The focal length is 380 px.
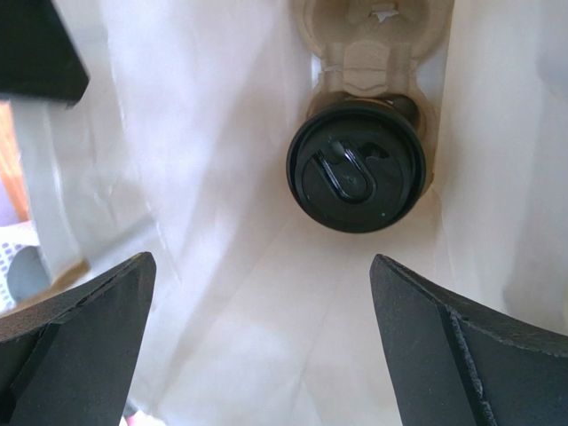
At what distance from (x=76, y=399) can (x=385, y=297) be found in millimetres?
97

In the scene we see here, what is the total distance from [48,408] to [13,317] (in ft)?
0.074

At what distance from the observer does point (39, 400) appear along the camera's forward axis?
71 millimetres

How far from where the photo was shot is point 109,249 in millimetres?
151

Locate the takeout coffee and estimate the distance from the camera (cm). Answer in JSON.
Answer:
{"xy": [356, 177], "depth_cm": 24.5}

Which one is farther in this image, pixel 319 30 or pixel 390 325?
pixel 319 30

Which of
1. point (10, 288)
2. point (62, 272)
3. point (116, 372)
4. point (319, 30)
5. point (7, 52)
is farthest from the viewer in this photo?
point (10, 288)

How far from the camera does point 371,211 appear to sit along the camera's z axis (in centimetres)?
25.3

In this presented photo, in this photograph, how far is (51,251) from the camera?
129mm

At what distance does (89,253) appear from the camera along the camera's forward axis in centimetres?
14.1

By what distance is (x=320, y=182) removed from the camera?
0.253 meters

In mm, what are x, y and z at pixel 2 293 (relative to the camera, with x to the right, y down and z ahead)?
(-400, 114, 518)

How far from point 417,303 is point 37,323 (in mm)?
93

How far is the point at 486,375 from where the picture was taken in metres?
0.074

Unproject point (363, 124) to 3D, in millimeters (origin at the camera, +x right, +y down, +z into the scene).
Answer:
(47, -53, 233)

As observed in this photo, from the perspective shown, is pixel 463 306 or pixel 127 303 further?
pixel 127 303

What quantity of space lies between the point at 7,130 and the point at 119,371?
0.528 metres

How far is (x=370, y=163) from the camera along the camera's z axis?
239 millimetres
